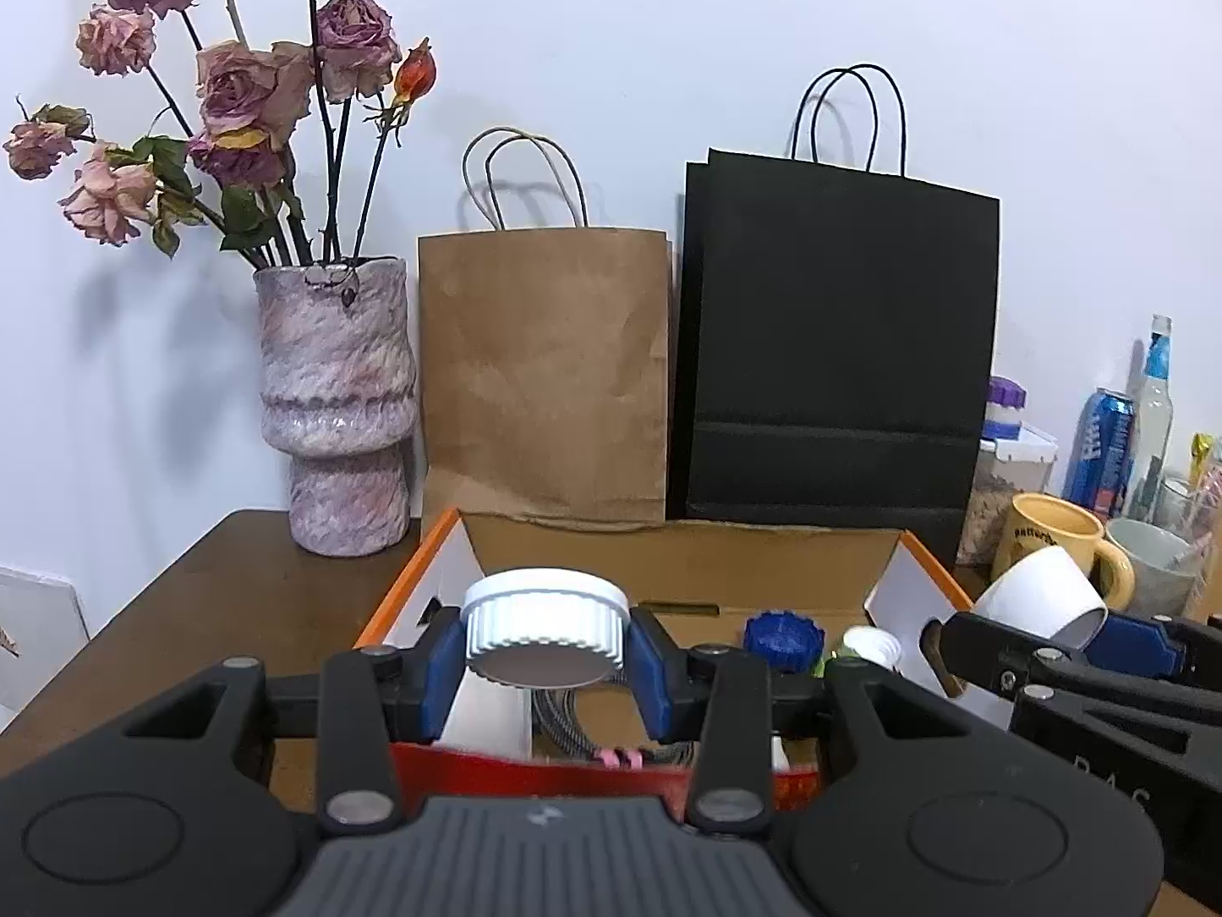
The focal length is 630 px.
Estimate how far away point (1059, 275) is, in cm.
48.4
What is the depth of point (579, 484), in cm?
50.5
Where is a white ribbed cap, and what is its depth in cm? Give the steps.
Position in the image: (539, 626)
Endpoints: (465, 628), (623, 628)
Span in the image = 623 - 465 = 158 px
True span ~ 3.4 cm
Depth = focal length * true span / span in the image = 630 * 3.4 / 158 = 13.6 cm
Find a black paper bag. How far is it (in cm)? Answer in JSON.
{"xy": [839, 298], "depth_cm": 41.6}
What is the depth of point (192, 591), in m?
0.44
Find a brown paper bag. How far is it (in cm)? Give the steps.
Position in the image: (543, 328)
Endpoints: (420, 322), (668, 328)
Span in the image = sqrt((668 - 420)**2 + (328 - 322)**2) = 248 px
True span ~ 20.4 cm
Depth = focal length * true span / span in the image = 630 * 20.4 / 248 = 51.8 cm
